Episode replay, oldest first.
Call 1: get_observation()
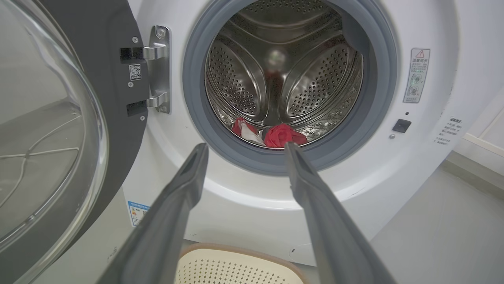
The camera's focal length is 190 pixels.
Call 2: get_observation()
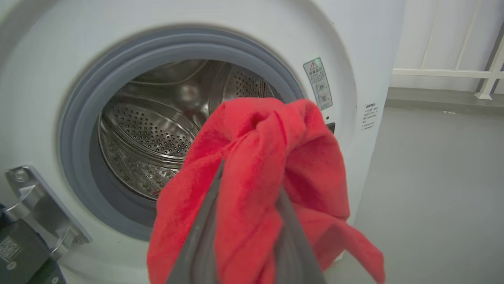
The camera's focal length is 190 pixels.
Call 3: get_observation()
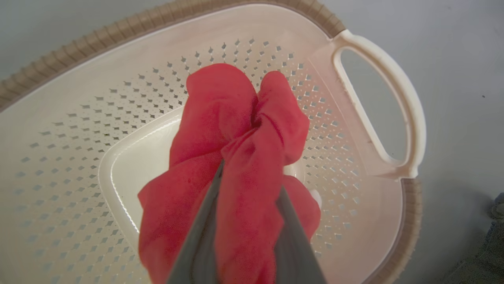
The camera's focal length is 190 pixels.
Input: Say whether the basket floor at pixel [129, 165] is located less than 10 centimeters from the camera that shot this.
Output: no
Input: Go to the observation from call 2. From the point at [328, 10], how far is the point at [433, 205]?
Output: Best guess: 86.3 centimeters.
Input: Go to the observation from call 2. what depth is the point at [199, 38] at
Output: 20.6 centimeters from the camera.
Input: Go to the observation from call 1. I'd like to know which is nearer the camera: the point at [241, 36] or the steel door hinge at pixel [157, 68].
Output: Going with the steel door hinge at pixel [157, 68].
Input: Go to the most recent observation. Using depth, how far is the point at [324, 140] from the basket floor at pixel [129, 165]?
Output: It comes to 25.6 centimeters.
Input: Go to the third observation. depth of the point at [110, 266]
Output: I'd estimate 19.4 centimeters.
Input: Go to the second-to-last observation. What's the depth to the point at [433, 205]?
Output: About 69.2 centimeters.
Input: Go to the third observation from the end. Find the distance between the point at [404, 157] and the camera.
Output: It's about 33.8 centimeters away.
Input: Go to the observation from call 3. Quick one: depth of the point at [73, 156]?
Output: It's about 18.6 centimeters away.
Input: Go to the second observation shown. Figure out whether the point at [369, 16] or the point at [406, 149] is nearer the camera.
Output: The point at [369, 16] is closest.
